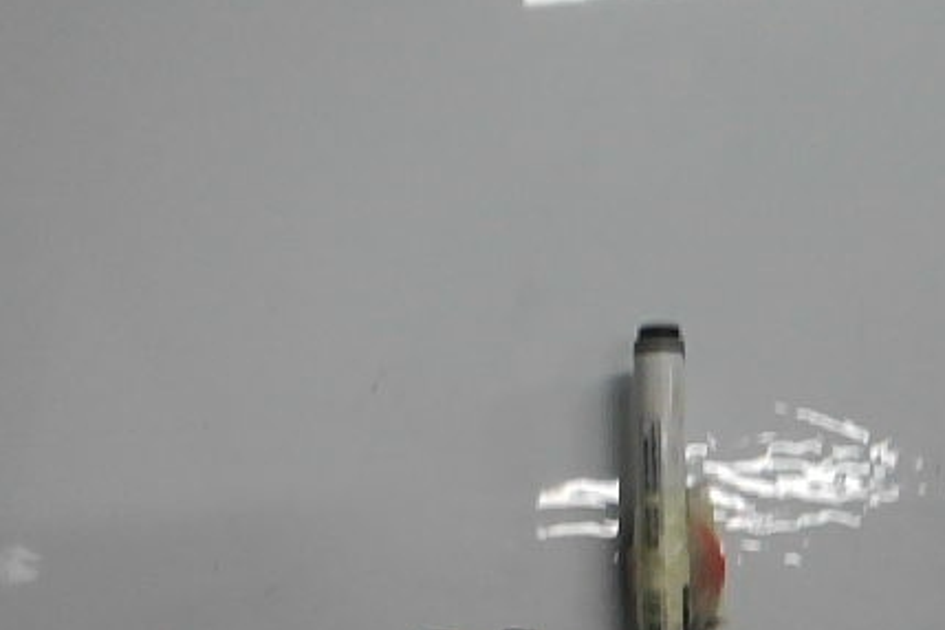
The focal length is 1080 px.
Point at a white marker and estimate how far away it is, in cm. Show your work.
Position in the image: (659, 353)
Edge pixels: (631, 555), (688, 554)
Apparent size = √((688 - 631)² + (555 - 554)²) = 57 px
True size ≈ 1.6 cm
Depth = focal length · true size / apparent size = 1080 · 1.6 / 57 = 30.3 cm
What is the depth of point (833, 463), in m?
0.340
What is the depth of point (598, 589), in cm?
33.6
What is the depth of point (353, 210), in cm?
34.9
